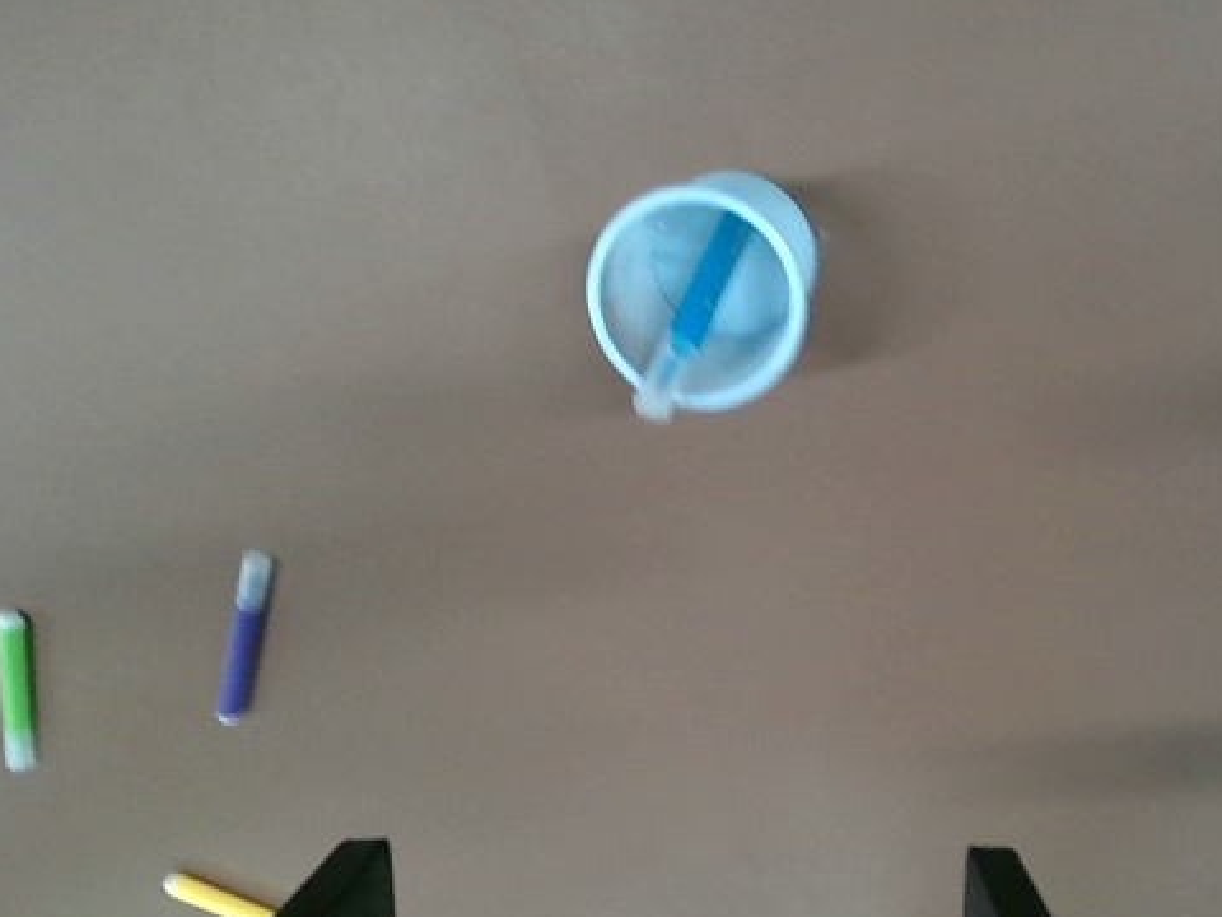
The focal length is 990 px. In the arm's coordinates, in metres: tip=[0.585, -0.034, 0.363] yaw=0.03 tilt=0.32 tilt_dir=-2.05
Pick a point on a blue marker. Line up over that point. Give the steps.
Blue marker: pixel (655, 398)
Where the gripper would land: (840, 348)
Gap right in the image: about -0.069 m
Gap up in the image: about 0.003 m
Image right, in the arm's axes = (cos(yaw), sin(yaw)) = (cos(0.03), sin(0.03)) = (1.000, 0.030)
Image up, in the arm's axes = (-sin(yaw), cos(yaw)) = (-0.030, 1.000)
Move = gap right * image right + gap up * image up = -0.069 * (1.000, 0.030) + 0.003 * (-0.030, 1.000) = (-0.069, 0.001) m
Goal = tip + move = (0.585, -0.034) + (-0.069, 0.001) = (0.516, -0.033) m
Length of the move = sqrt((-0.069)^2 + 0.001^2) = 0.069 m
Lined up before moving (within 0.02 m)? 0.069 >= 0.02, so no
